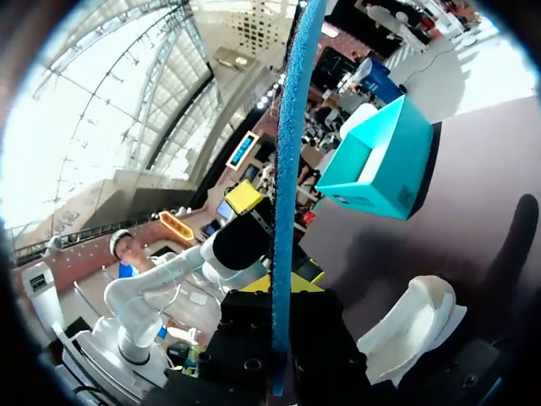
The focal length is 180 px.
**how far away is point (422, 263) from the camera in this shot**
I'd say 0.24 m.

**I need to know: is point (235, 167) over 9 m from the camera?**
No

**what depth is point (204, 177) at**
Somewhere near 7.03 m.

**how far apart point (164, 143) and point (422, 263)**
Roughly 6.49 m in a straight line.

**How far is point (309, 198) from me, looking through this camera?**
About 2.72 m.

